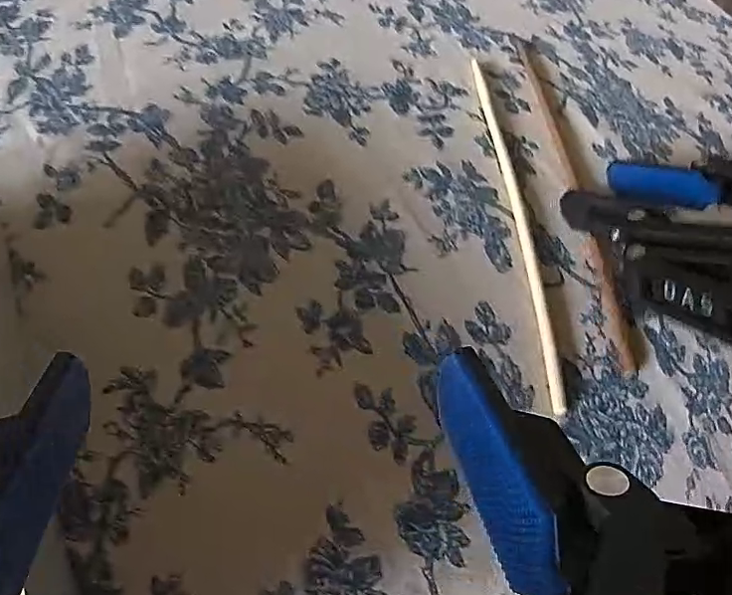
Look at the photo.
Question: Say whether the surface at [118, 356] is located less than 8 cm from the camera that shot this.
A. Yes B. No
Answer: B

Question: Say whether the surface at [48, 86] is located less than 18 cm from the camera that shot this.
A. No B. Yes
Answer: A

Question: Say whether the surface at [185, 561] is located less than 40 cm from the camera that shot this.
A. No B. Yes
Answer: B

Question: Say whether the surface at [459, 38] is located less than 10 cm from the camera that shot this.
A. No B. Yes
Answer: A

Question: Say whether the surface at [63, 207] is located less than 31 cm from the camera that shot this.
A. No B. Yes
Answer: B

